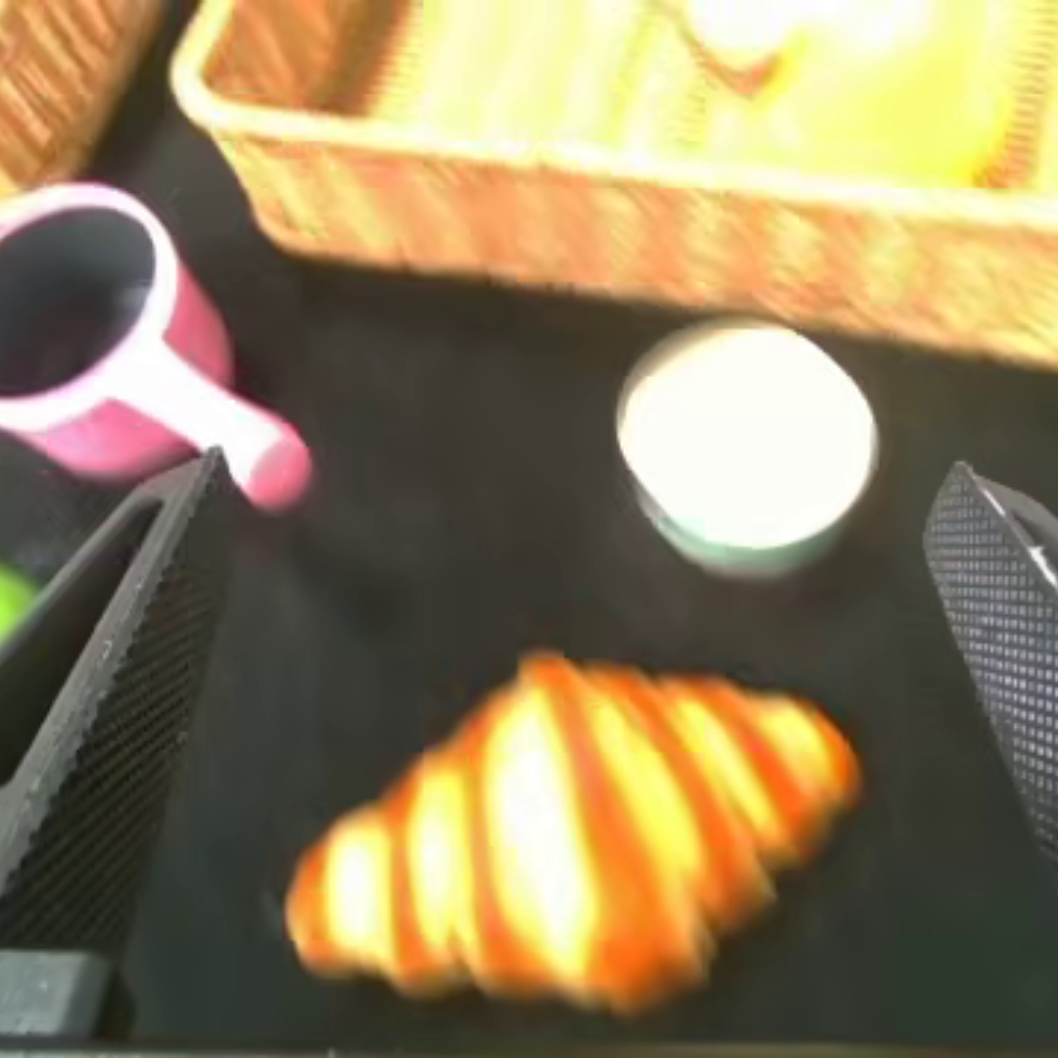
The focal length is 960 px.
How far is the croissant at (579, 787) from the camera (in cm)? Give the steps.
Real size ≈ 8.2 cm
Edge pixels: (551, 992), (596, 669)
Size in pixels = √((596 - 551)² + (992 - 669)²) = 326 px
Depth = focal length · real size / size in pixels = 960 · 8.2 / 326 = 24.1 cm
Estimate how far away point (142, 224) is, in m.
0.31
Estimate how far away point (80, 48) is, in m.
0.40
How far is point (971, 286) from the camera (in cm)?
27.4
